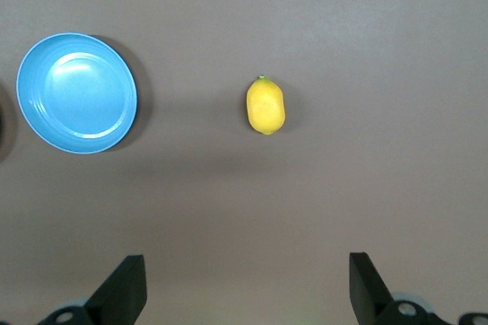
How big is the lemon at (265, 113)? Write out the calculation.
Physical size: about 8.9 cm
Edges: (265, 77), (265, 134)
Size in pixels = 134 - 77 = 57 px
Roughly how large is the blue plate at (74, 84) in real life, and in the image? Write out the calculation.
Physical size: about 19.6 cm
Edges: (77, 33), (77, 153)
Size in pixels = 153 - 33 = 120 px
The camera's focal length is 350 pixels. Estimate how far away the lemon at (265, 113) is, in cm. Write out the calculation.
Depth = focal length * physical size / size in pixels = 350 * 8.9 / 57 = 54.6 cm
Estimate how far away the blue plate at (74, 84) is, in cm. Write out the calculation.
Depth = focal length * physical size / size in pixels = 350 * 19.6 / 120 = 57.2 cm
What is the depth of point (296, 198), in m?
0.617
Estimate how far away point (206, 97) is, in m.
0.583
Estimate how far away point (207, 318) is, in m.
0.678
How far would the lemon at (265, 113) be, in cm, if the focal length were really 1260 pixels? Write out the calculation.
Depth = focal length * physical size / size in pixels = 1260 * 8.9 / 57 = 196.7 cm
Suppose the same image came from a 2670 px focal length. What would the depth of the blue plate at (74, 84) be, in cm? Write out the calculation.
Depth = focal length * physical size / size in pixels = 2670 * 19.6 / 120 = 436.1 cm
